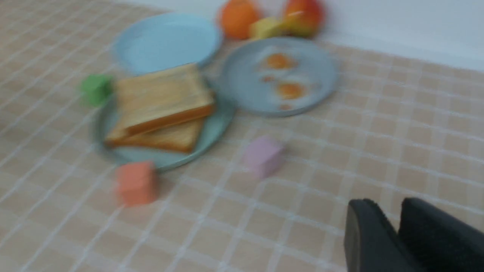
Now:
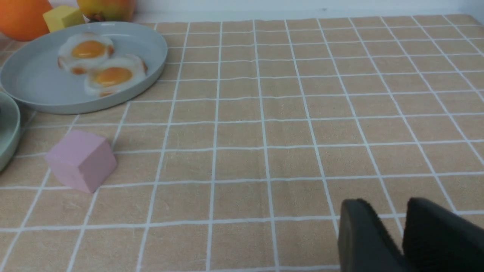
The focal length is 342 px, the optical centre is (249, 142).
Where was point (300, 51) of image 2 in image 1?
[452, 103]
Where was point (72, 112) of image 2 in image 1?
[259, 113]
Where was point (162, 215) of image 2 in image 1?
[302, 213]
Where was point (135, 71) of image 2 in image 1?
[309, 90]
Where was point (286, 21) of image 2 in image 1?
[450, 67]
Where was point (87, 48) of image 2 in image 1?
[277, 59]
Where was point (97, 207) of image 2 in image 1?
[265, 189]
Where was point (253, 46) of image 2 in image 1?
[409, 86]
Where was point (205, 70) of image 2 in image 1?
[361, 101]
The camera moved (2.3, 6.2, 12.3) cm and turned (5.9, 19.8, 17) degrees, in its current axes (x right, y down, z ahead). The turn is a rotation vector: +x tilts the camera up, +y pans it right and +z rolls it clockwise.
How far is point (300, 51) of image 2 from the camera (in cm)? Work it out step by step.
Same point in image 1: (452, 103)
Lens distortion: small
Without the rotation = (452, 103) rotated by (-5.9, -19.8, -17) degrees = (303, 107)
Parallax in y = 107 - 51 = 56 px
Pixels from centre = 107 - 142 = -35 px
Depth = (focal length * move down - pixels from centre * move ahead) / parallax = (342 * 6.2 - (-35) * 12.3) / 56 = (2120.4 - (-430.5)) / 56 = 2550.9 / 56 = 45.6 cm
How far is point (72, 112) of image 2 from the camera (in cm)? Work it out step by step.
Same point in image 1: (259, 113)
Lens distortion: small
Without the rotation = (259, 113) rotated by (-5.9, -19.8, -17) degrees = (135, 164)
Parallax in x = 135 - 72 = 63 px
Pixels from centre = 135 - 249 = -114 px
Depth = (focal length * move right - pixels from centre * move ahead) / parallax = (342 * 2.3 - (-114) * 12.3) / 63 = (786.6 - (-1402.2)) / 63 = 2188.8 / 63 = 34.7 cm
